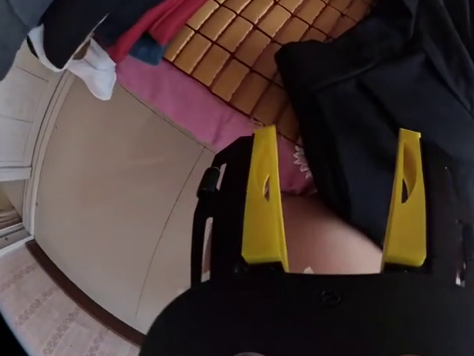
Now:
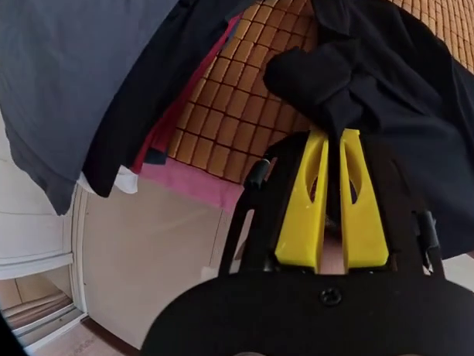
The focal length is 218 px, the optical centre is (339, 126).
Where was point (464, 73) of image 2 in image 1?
out of view
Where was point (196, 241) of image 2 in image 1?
[162, 185]
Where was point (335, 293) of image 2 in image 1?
on the gripper
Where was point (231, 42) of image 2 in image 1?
out of view
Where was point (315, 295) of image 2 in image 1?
on the gripper
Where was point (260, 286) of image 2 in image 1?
on the gripper
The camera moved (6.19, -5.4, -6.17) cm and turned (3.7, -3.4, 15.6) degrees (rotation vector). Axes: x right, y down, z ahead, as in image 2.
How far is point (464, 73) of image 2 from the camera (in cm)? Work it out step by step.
In image 1: out of view, so can't triangulate
Estimated depth ~ 44.8 cm
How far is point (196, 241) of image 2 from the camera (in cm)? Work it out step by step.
In image 1: (162, 185)
Lens distortion: too large to triangulate
Estimated depth ~ 67.8 cm
